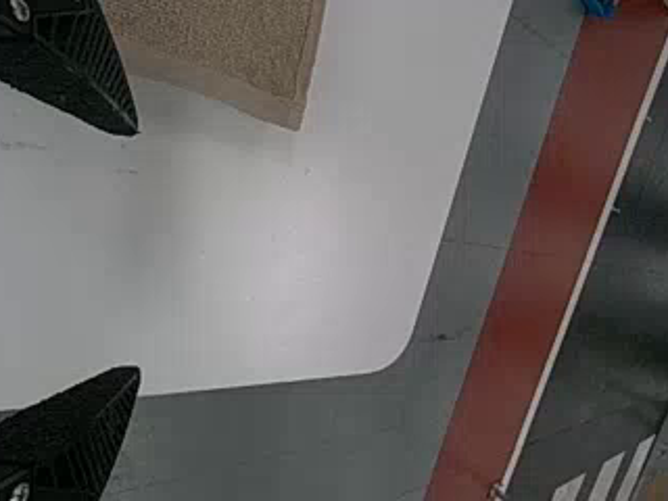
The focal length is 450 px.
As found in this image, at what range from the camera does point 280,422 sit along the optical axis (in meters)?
1.500

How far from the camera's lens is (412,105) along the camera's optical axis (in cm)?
34.5

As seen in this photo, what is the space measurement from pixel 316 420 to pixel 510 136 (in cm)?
131.9

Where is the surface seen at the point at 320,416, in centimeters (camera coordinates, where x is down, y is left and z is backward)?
(59.2, 5.0, -161.6)

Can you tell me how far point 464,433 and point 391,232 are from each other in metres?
2.292

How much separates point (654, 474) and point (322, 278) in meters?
7.072

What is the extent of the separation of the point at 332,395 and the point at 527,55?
4.792 feet

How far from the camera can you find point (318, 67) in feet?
0.951

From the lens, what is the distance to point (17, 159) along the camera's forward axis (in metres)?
0.209

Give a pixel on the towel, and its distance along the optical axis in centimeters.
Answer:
[226, 53], 23.7 centimeters

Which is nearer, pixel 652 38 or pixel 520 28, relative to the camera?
pixel 520 28

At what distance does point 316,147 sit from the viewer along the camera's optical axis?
0.306 m

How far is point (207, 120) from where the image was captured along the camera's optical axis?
258mm

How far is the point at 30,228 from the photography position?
219mm

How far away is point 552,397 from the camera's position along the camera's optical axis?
2.975 meters

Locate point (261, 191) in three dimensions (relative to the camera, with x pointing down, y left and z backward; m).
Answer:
(-0.038, 0.047, -0.292)

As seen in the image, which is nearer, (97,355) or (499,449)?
(97,355)

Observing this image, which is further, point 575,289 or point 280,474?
point 575,289
